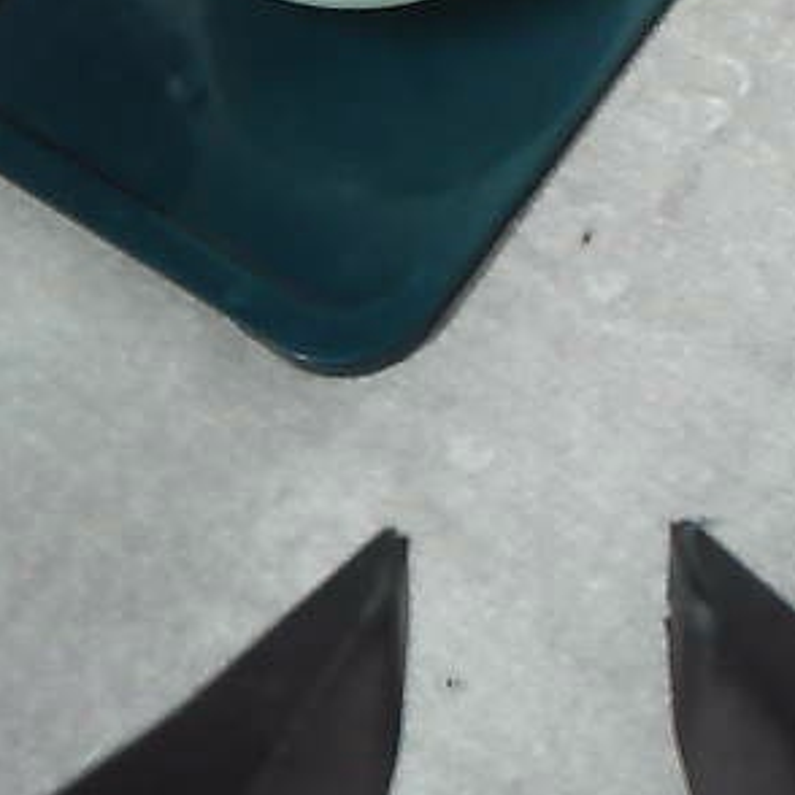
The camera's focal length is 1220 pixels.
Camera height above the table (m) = 0.266
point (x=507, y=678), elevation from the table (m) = 0.000
